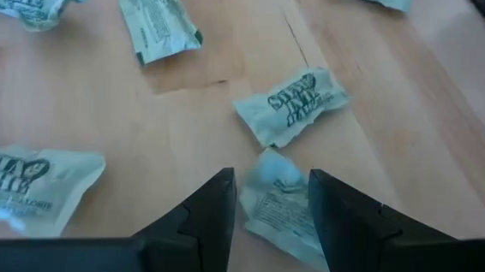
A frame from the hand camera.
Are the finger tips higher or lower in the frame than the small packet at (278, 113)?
Lower.
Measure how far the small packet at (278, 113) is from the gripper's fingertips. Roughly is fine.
3 centimetres.
